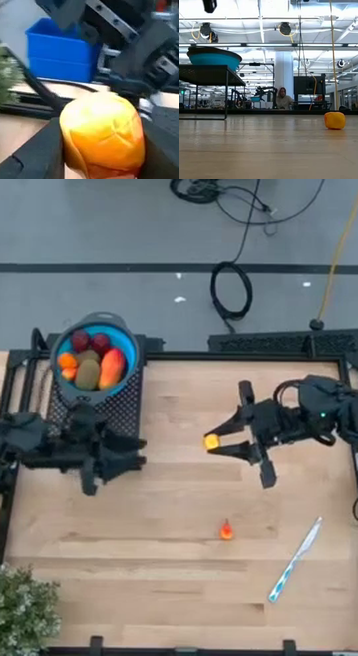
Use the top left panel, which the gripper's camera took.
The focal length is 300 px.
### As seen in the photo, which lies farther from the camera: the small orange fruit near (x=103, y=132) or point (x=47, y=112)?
Point (x=47, y=112) is further away.

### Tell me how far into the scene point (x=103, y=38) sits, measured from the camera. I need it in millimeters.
Its depth is about 292 millimeters.

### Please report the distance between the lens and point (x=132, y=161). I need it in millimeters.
Point (x=132, y=161) sits about 89 millimeters away.

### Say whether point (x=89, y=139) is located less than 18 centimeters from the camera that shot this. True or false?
True

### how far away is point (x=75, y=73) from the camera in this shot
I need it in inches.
Roughly 94.6 inches from the viewpoint.

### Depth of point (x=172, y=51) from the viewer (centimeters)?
Approximately 28.0 centimeters.

